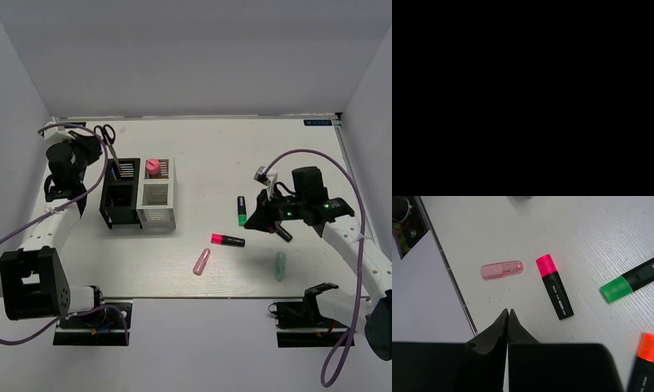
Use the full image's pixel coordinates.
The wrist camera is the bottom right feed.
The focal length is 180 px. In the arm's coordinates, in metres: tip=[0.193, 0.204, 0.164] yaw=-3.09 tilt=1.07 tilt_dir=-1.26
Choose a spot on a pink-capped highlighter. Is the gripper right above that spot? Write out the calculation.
Pink-capped highlighter: at (555, 286)
Going straight down, the gripper lands at: (551, 314)
Gap right in the picture ≈ 0.009 m
Gap up in the picture ≈ 0.044 m
Picture right, in the arm's axes = (cos(yaw), sin(yaw)) = (cos(-3.09), sin(-3.09)) = (-0.999, -0.052)
Picture up, in the arm's axes = (-sin(yaw), cos(yaw)) = (0.052, -0.999)
Move = gap right × picture right + gap up × picture up = 0.009 × (-0.999, -0.052) + 0.044 × (0.052, -0.999) = (-0.007, -0.044) m
Target = tip + move = (0.193, 0.204) + (-0.007, -0.044) = (0.186, 0.160) m
Distance to move = √((-0.007)² + (-0.044)²) = 0.045 m
Lined up (within 0.02 m)? 0.045 ≥ 0.02, so no
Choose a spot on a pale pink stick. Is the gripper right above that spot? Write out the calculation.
Pale pink stick: at (502, 269)
Going straight down, the gripper lands at: (551, 314)
Gap right in the picture ≈ -0.087 m
Gap up in the picture ≈ 0.081 m
Picture right, in the arm's axes = (cos(yaw), sin(yaw)) = (cos(-3.09), sin(-3.09)) = (-0.999, -0.052)
Picture up, in the arm's axes = (-sin(yaw), cos(yaw)) = (0.052, -0.999)
Move = gap right × picture right + gap up × picture up = -0.087 × (-0.999, -0.052) + 0.081 × (0.052, -0.999) = (0.091, -0.076) m
Target = tip + move = (0.193, 0.204) + (0.091, -0.076) = (0.284, 0.128) m
Distance to move = √(0.091² + (-0.076)²) = 0.119 m
Lined up (within 0.02 m)? 0.119 ≥ 0.02, so no
